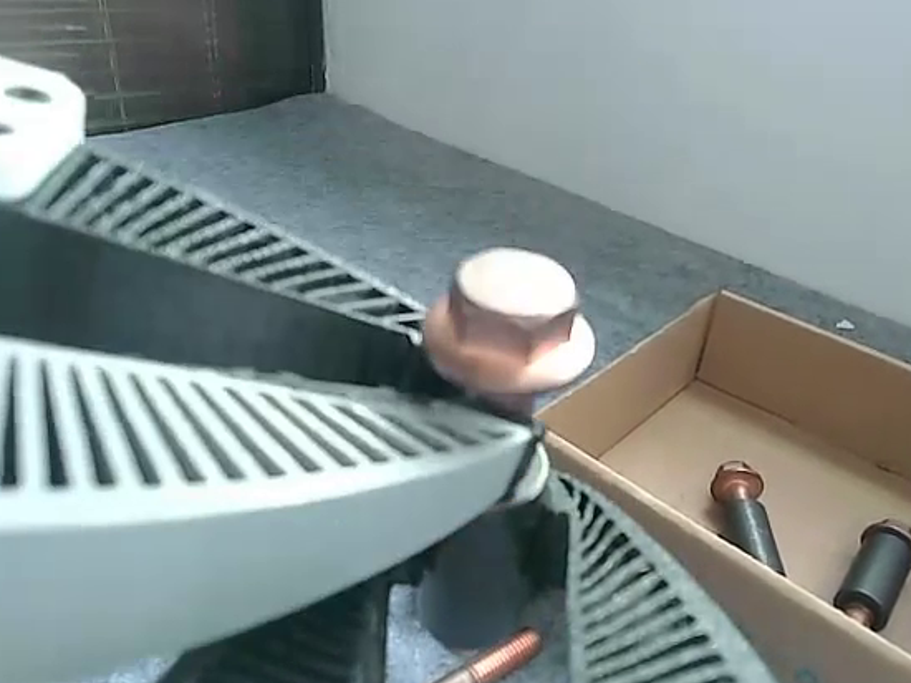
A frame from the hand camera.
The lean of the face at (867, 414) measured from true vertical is 3°.
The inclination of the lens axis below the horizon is 33°.
